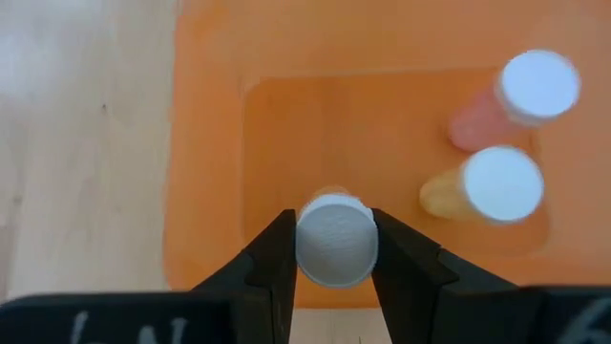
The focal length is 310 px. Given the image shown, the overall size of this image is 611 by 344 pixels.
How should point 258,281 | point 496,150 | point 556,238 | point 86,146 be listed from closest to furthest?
point 258,281
point 496,150
point 556,238
point 86,146

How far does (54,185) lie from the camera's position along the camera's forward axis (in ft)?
0.604

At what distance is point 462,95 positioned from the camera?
0.176 meters

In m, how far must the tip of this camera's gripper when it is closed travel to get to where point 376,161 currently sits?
0.074

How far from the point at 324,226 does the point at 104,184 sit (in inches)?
6.14

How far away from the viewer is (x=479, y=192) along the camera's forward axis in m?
0.104

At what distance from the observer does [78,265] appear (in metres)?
0.175

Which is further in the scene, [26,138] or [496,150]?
[26,138]

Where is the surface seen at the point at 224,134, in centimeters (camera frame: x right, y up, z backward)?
(-4.7, 2.3, -18.2)

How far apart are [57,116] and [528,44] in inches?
11.35

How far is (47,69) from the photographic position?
19.9 centimetres

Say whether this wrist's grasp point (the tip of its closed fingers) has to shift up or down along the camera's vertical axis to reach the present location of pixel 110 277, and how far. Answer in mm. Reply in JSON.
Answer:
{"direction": "down", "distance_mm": 40}

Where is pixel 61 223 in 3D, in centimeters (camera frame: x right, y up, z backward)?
(-14.3, -2.9, -18.0)

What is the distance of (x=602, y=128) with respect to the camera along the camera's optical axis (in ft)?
0.548

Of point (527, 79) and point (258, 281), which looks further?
point (527, 79)

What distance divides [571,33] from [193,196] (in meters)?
0.237

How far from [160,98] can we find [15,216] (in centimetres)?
11.0

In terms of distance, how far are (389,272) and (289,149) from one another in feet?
0.355

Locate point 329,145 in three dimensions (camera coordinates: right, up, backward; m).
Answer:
(0.014, 0.016, -0.176)

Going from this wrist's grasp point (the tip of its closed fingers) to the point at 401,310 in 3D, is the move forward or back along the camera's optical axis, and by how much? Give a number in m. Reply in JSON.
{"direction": "back", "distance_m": 0.034}

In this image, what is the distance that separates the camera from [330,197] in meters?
0.093

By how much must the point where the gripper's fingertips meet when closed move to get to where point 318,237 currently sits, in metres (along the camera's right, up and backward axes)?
(-0.007, 0.000, 0.021)

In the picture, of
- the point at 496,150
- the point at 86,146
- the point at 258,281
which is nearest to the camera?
the point at 258,281

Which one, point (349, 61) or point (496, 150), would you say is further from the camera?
point (349, 61)

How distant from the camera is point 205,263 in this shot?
0.170 m

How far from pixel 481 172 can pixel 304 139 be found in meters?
0.097

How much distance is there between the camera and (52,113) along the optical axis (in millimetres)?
193
